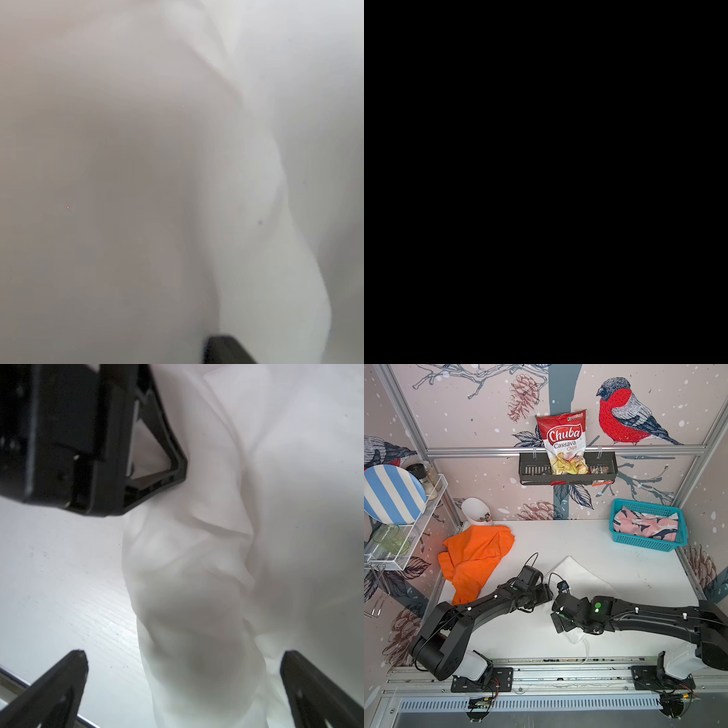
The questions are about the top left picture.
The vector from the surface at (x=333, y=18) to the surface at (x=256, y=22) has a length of 51 millimetres.
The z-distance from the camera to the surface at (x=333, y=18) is 188 millimetres.
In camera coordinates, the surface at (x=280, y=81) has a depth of 172 millimetres.
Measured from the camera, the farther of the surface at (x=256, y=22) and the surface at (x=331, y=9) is the surface at (x=331, y=9).
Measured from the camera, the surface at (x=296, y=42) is 173 millimetres away.
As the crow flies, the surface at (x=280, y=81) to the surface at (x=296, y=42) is 15 millimetres.
